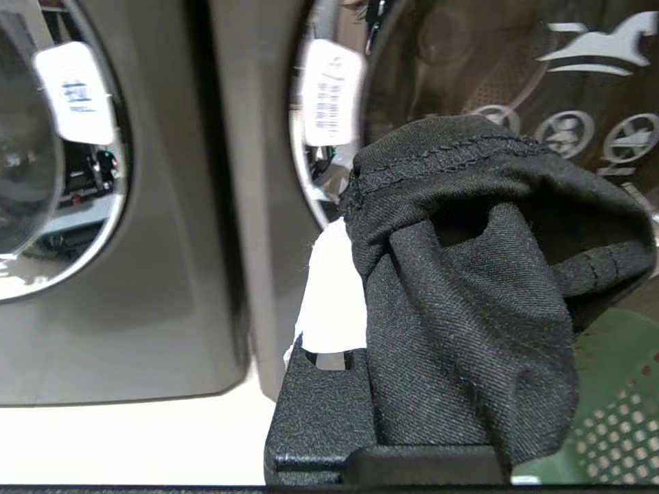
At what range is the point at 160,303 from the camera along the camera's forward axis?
61.8cm

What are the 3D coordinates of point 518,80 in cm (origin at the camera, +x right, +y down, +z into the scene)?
(17.1, -15.1, 40.3)

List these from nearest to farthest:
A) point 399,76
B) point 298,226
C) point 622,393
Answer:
point 399,76 → point 298,226 → point 622,393

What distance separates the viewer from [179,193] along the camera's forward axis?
20.12 inches

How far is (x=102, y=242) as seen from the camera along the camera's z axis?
532 millimetres

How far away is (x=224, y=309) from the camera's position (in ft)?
2.191

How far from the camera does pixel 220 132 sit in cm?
50.0

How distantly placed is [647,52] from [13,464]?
1.002 metres

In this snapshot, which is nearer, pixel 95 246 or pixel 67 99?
pixel 67 99

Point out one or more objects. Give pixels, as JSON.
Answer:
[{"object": "clothes", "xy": [473, 289]}]

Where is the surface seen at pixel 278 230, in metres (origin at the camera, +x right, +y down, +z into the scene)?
(-0.060, -0.019, 0.511)

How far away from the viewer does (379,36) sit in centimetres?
36.9

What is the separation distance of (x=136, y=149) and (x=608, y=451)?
30.62 inches

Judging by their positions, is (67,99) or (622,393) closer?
(67,99)

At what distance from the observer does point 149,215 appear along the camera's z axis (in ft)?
1.701

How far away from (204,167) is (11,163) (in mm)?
200

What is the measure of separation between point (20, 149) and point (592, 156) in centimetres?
59.0

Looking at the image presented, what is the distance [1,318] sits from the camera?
1.971 ft
